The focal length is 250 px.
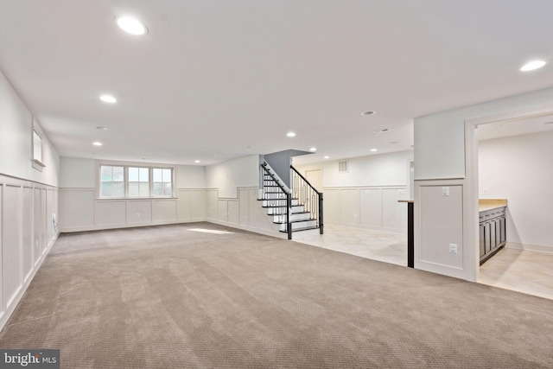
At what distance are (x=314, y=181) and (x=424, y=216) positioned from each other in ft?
19.8

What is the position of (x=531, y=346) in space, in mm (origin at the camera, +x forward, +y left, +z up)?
(1958, -1993, -1268)

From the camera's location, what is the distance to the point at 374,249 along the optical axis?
5223mm

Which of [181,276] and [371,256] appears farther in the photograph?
[371,256]

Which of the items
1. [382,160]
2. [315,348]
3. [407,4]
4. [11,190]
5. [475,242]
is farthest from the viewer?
[382,160]

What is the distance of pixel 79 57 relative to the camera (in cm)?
205

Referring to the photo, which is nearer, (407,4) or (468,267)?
(407,4)

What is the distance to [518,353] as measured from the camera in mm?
1881

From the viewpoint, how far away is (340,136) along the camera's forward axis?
5137 millimetres

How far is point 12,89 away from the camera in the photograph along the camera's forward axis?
8.46 ft

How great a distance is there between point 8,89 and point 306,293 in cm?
375

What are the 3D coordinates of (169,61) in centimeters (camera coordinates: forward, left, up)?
(213, 91, 104)

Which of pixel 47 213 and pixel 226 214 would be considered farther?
pixel 226 214

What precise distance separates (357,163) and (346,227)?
2120 millimetres

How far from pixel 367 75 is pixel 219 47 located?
1404 millimetres

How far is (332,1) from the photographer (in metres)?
1.44

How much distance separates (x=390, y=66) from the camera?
2223 mm

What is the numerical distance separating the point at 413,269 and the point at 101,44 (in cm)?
459

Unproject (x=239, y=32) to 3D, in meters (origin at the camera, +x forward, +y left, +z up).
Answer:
(1.73, 0.25, 1.05)

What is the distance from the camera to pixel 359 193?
26.6ft

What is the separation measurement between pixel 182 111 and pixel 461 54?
3.18 m

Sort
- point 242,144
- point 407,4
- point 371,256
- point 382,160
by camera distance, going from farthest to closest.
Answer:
1. point 382,160
2. point 242,144
3. point 371,256
4. point 407,4

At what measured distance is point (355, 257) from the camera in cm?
455
